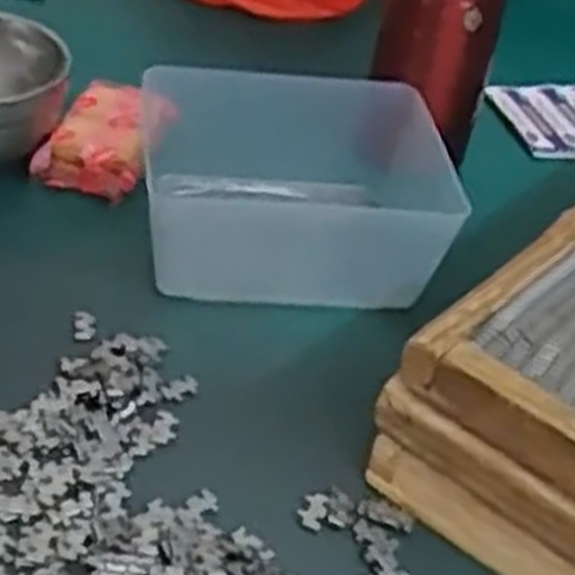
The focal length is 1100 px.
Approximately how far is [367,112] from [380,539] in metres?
0.265

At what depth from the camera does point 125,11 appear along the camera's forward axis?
0.811m

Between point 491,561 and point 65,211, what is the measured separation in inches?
11.37

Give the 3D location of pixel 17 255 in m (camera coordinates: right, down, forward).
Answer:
(-0.138, -0.016, 0.552)

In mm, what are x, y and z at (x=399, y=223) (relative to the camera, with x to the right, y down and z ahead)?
(53, -31, 527)

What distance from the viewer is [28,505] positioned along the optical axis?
41.7 centimetres

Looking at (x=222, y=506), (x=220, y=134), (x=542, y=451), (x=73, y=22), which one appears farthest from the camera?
(x=73, y=22)

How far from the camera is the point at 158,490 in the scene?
0.437m

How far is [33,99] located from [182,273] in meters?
0.122

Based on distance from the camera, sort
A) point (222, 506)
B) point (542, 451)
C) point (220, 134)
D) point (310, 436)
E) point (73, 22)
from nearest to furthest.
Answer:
point (542, 451) < point (222, 506) < point (310, 436) < point (220, 134) < point (73, 22)

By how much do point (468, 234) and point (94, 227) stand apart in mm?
208

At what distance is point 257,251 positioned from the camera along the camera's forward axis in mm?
536

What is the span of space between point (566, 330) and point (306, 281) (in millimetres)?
150

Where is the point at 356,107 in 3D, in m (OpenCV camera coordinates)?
(0.039, -0.100, 0.615)

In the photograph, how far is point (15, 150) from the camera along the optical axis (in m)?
0.579

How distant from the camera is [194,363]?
0.502 metres

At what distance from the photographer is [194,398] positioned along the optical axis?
19.19 inches

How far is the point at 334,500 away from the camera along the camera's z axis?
0.448 metres

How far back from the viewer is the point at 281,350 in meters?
0.525

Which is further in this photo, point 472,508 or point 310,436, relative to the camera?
point 310,436

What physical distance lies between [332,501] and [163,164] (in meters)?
0.253

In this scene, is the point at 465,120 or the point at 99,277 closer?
the point at 99,277
